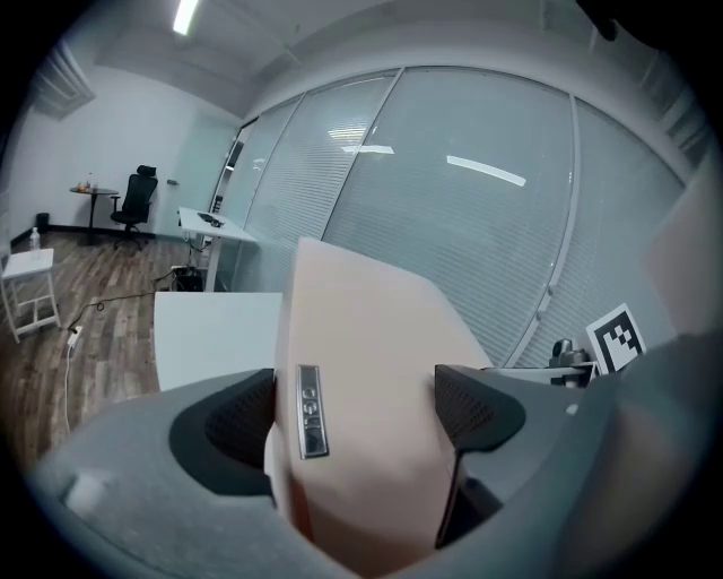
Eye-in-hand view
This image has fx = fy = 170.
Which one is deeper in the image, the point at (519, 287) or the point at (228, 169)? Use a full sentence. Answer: Of the point at (228, 169) and the point at (519, 287), the one farther from the camera is the point at (228, 169).
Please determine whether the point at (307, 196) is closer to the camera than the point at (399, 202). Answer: No
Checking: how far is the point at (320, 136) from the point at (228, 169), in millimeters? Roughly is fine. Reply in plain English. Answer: Straight-line distance, the point at (320, 136) to the point at (228, 169): 2777 mm.
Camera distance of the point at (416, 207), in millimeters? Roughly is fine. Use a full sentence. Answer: In camera coordinates, the point at (416, 207) has a depth of 716 mm.
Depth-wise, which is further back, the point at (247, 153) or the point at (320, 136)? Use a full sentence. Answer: Of the point at (247, 153) and the point at (320, 136), the one with the larger depth is the point at (247, 153).
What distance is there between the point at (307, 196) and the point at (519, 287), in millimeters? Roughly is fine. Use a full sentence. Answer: The real-world distance between the point at (307, 196) and the point at (519, 287) is approximately 1265 mm.
